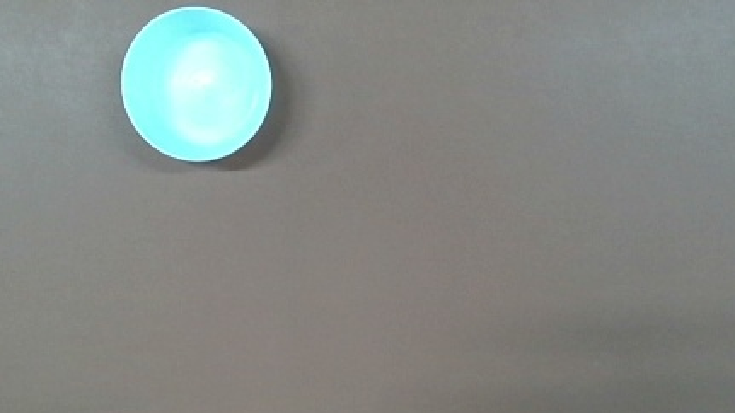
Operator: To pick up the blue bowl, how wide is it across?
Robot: Maybe 123 mm.
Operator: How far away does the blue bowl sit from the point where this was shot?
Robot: It's 554 mm away.
